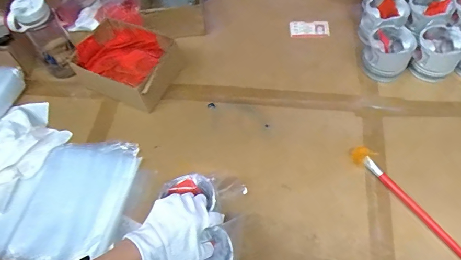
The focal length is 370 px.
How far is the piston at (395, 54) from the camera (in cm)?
79.2
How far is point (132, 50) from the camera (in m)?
0.775
